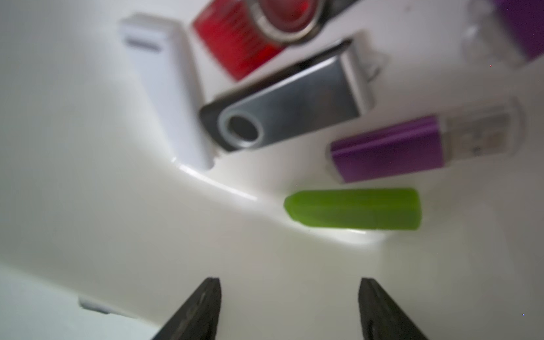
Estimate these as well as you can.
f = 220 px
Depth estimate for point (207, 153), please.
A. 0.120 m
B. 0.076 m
A.
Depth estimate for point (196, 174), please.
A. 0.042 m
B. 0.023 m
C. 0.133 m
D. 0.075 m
C.
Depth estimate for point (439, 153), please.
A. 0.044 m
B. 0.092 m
B.
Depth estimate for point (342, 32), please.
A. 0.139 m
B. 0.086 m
B.
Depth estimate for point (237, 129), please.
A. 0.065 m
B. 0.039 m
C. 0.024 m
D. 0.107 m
D.
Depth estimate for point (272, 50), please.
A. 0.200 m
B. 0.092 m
B.
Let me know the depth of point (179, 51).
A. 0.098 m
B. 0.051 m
A.
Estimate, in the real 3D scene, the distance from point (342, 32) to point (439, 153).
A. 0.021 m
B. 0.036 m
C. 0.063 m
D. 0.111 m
C.
